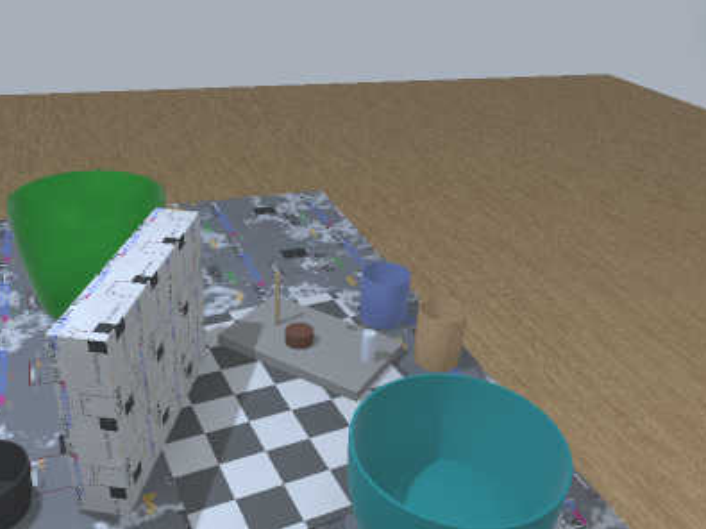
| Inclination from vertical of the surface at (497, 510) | 90° |
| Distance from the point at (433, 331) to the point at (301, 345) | 14.9 cm |
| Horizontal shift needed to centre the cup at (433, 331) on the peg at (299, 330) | 16.1 cm |
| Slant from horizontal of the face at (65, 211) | 85° |
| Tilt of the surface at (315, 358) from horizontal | 0° |
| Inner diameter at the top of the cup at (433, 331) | 5.3 cm |
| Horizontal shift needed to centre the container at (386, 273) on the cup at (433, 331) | 10.1 cm |
